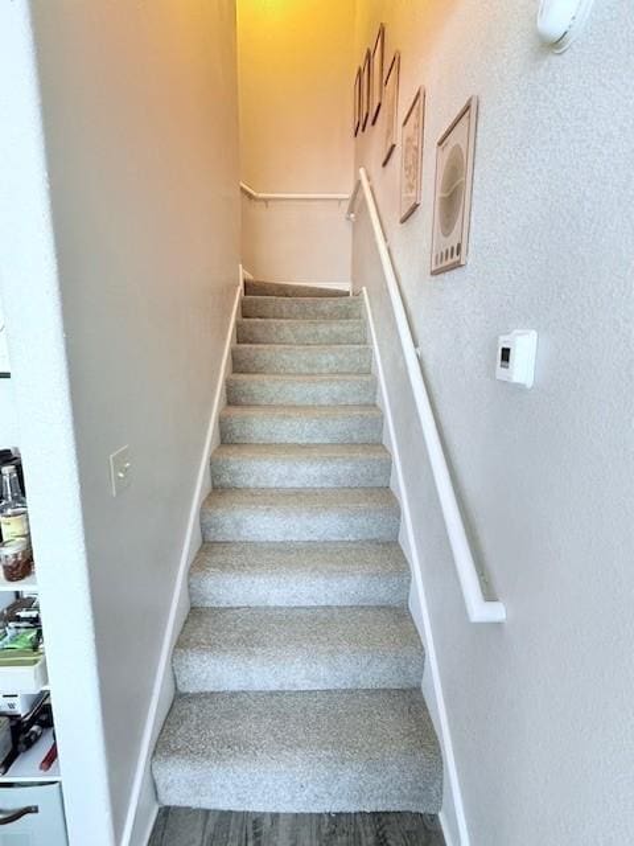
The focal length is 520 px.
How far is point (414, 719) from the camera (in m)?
1.97
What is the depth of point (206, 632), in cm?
216.4
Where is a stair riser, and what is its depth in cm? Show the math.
Pixel: (301, 785)
Edge pixels: (156, 785), (439, 788)
Apparent span = sqrt((439 - 156)^2 + (788 - 785)^2) = 283 px
Real span ≈ 98.8 cm
Distance = focal length * real span / apparent span = 520 * 98.8 / 283 = 181.5 cm
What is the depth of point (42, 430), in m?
1.32
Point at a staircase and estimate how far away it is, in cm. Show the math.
Pixel: (300, 588)
Edge pixels: (300, 287), (300, 810)
Apparent span = 810 - 287 = 523 px
Real span ≈ 230.8 cm
Distance = focal length * real span / apparent span = 520 * 230.8 / 523 = 229.5 cm
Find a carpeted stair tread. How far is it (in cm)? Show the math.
Pixel: (299, 751)
Edge pixels: (156, 751), (439, 754)
Apparent span = sqrt((439 - 156)^2 + (754 - 751)^2) = 283 px
Real span ≈ 99.5 cm
Distance = focal length * real span / apparent span = 520 * 99.5 / 283 = 182.8 cm
